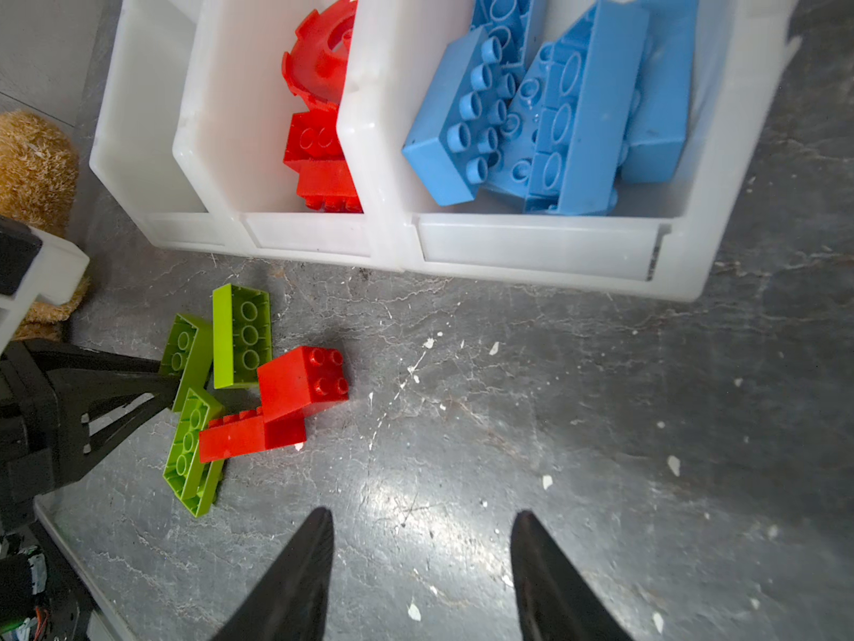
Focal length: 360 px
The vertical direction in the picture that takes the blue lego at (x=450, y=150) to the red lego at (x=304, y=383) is down.
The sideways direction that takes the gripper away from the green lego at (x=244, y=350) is right.
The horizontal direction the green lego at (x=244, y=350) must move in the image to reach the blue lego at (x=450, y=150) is right.
